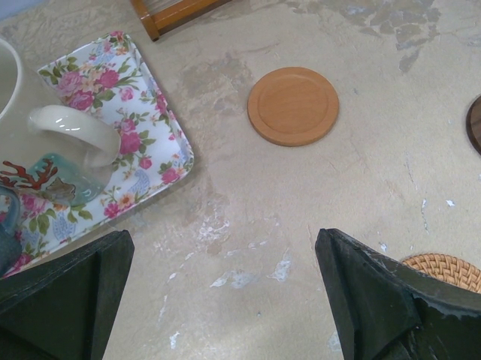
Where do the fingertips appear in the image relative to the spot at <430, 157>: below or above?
below
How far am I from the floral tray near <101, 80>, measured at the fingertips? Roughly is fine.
303 mm
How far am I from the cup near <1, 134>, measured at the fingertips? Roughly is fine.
157 mm
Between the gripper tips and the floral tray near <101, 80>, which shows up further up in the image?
the floral tray near <101, 80>
